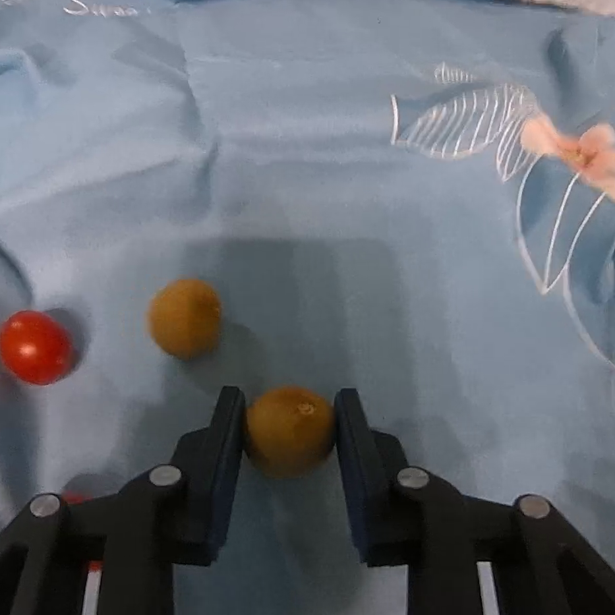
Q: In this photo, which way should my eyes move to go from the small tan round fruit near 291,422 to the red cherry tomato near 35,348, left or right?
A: Left.
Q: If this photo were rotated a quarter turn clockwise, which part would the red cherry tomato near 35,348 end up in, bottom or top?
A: Top.
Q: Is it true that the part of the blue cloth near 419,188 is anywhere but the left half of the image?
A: Yes.
